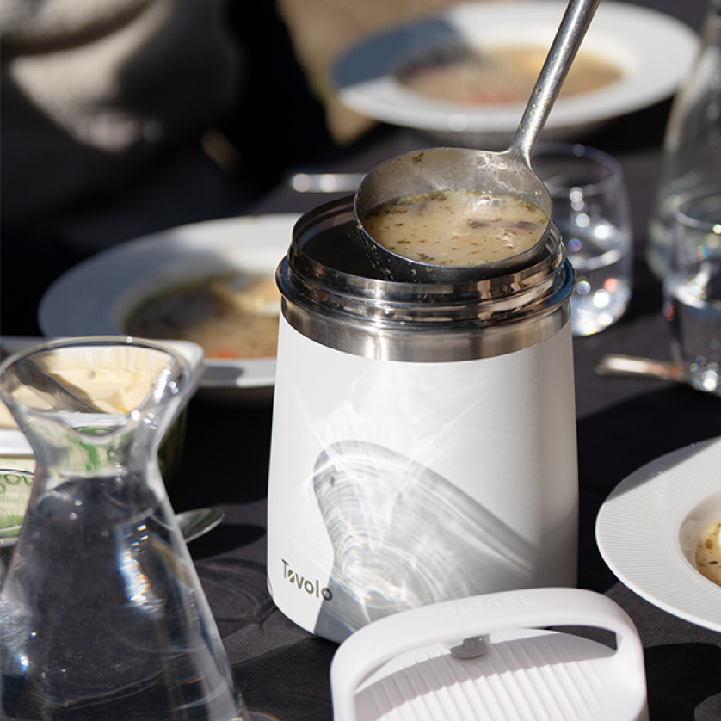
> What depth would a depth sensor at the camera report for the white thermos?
73.6 centimeters.
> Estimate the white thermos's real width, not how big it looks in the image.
13.3 centimeters.
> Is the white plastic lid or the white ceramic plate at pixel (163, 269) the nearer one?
The white plastic lid.
